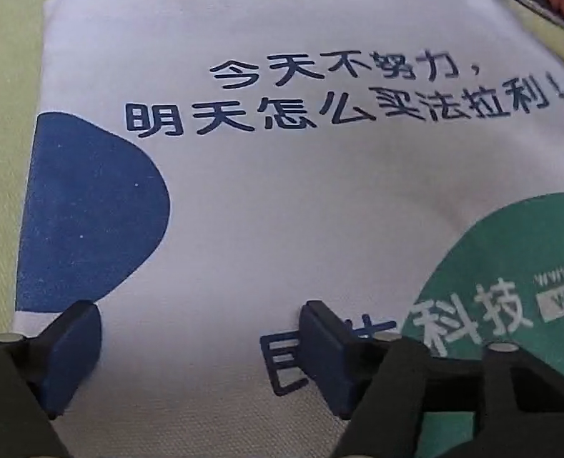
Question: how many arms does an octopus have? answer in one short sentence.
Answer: an octopus has eight arms.

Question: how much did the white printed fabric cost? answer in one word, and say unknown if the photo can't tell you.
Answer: unknown

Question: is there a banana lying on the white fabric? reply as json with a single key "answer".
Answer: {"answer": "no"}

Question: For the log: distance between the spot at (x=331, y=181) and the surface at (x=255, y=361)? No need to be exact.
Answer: 8 centimetres

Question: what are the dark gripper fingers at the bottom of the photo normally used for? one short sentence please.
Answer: they're normally used for grasping and holding objects.

